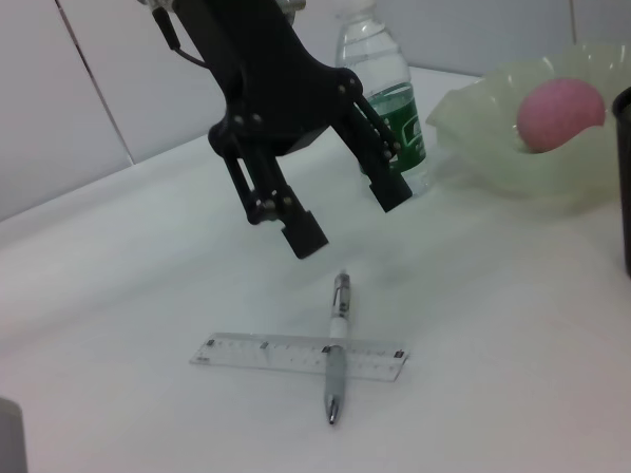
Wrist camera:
Question: Give me the range from the camera to point <63, 219>.
Answer: About 76.1 cm.

Question: Which object, point <482, 29> or point <333, 336>, has more distance to the camera?
Answer: Point <482, 29>.

Question: How much larger is the depth of point <327, 272> than that of point <270, 96>?
Answer: About 15.2 cm.

Question: Would point <594, 157> be more than 30 cm from the camera in this shot?
Answer: Yep.

Question: What's the length of the vector from point <270, 96> to point <482, 29>?
Answer: About 48.9 cm.

Question: What depth does the camera see point <52, 256> at?
Answer: About 67.2 cm.

